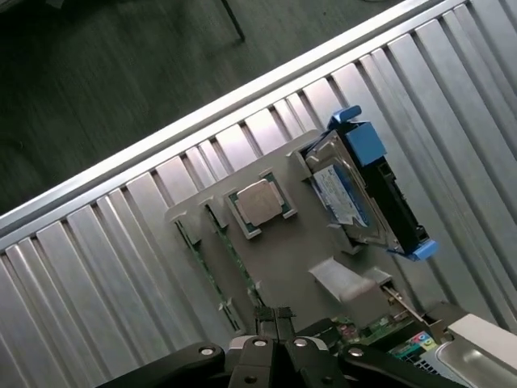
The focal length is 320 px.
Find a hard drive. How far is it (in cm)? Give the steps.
Position in the image: (352, 181)
Endpoints: (327, 128), (395, 252)
Apparent span = sqrt((395 - 327)**2 + (252 - 128)**2) = 141 px
Physical span ~ 10.7 cm
Distance = focal length * physical span / apparent span = 320 * 10.7 / 141 = 24.3 cm
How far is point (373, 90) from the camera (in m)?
0.39
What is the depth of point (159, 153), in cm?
37.7
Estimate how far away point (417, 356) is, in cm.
32.5
